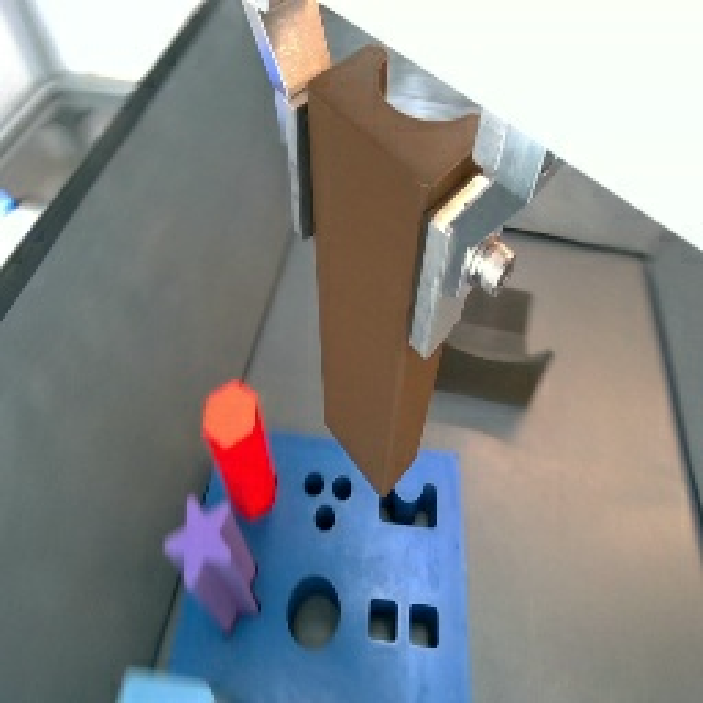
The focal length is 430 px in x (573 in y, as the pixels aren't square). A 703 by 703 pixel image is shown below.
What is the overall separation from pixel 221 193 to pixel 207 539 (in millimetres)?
357

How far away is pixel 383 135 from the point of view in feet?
0.38

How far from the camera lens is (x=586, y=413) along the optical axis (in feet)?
1.59

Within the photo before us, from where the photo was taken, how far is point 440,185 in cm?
10.8

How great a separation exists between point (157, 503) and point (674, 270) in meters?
0.65

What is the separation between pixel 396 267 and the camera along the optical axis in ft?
0.43

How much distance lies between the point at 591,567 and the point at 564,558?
2.5 centimetres

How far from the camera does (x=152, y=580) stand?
15.02 inches

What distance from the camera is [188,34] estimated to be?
21.66 inches

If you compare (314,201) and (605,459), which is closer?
(314,201)

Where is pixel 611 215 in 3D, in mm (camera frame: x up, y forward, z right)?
(146, 598, 376)

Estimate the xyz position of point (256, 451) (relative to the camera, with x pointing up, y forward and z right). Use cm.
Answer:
(-5.5, 32.6, -6.6)

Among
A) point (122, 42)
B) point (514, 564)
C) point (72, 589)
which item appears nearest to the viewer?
point (72, 589)

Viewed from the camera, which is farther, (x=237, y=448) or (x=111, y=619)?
(x=111, y=619)

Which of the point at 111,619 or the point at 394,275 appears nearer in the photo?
the point at 394,275

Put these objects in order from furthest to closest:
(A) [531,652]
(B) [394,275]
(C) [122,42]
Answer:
(C) [122,42] > (A) [531,652] > (B) [394,275]

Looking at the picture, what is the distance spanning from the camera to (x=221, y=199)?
20.75 inches

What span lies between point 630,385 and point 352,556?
0.37 metres

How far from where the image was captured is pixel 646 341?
0.53 m

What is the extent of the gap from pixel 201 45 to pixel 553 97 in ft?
1.95

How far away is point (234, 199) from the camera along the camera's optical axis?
0.54 meters

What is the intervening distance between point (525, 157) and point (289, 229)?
0.55 meters

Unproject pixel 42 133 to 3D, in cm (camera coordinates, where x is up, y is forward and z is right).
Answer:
(29.6, 75.9, -53.7)
